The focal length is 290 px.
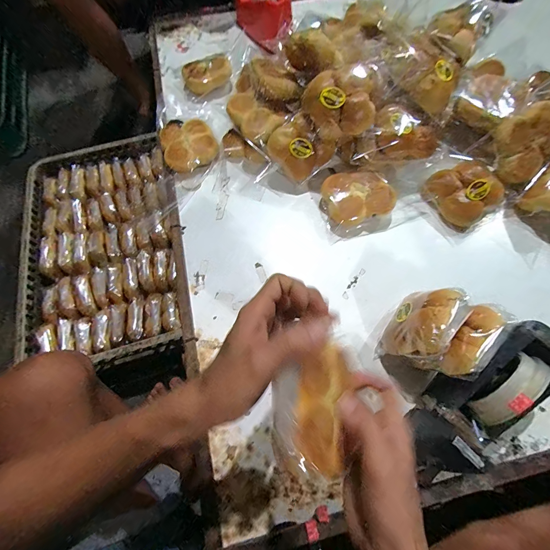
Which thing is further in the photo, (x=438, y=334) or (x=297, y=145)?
(x=297, y=145)

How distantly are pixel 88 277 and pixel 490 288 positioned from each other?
0.828m

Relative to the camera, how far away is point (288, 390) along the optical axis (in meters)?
0.215

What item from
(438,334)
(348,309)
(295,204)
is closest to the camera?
(438,334)

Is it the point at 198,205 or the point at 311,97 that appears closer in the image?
the point at 311,97

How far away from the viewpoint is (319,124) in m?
0.489

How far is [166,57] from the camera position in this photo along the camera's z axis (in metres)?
0.743

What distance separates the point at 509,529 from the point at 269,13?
1.083 metres

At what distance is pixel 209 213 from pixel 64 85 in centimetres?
68.5

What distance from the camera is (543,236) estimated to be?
0.507 m

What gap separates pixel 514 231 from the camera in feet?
1.681

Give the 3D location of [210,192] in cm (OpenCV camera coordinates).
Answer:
(-12.4, -15.9, 56.5)

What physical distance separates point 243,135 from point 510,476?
643mm

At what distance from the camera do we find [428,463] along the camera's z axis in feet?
1.232

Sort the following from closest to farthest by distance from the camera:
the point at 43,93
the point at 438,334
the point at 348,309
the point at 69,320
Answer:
the point at 438,334, the point at 348,309, the point at 69,320, the point at 43,93

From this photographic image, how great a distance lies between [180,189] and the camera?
1.887ft

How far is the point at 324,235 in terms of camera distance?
20.36 inches

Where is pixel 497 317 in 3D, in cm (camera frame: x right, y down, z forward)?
(26.8, 5.1, 35.2)

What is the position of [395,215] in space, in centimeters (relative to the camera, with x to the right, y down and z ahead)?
(21.8, -10.9, 53.0)

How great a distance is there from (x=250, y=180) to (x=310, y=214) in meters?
0.138

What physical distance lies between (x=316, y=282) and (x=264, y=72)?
39.0 cm

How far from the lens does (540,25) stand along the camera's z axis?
782mm

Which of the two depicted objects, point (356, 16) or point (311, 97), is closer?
point (311, 97)
